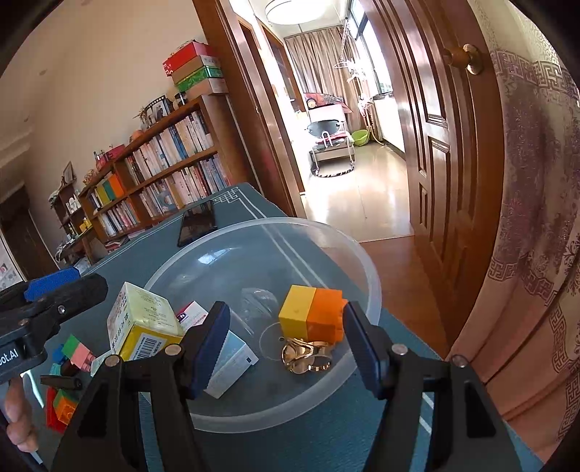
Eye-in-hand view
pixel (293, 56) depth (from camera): 3274 millimetres
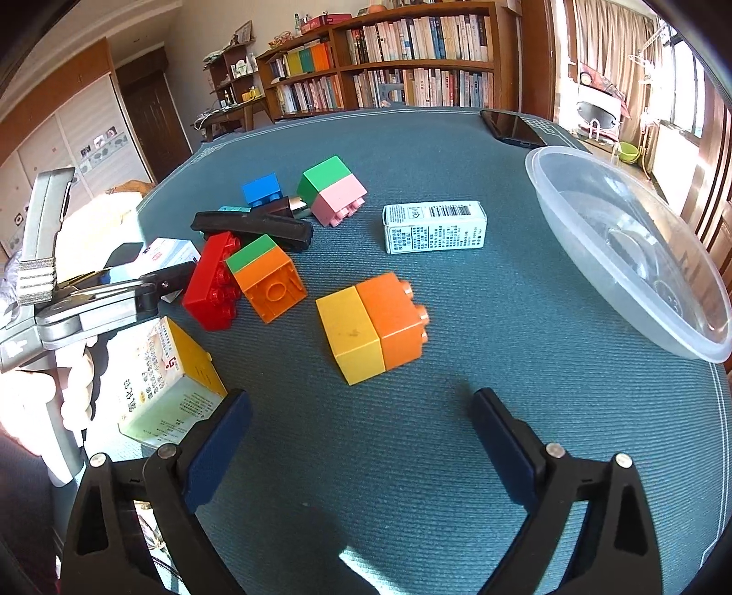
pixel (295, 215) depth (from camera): 211 millimetres
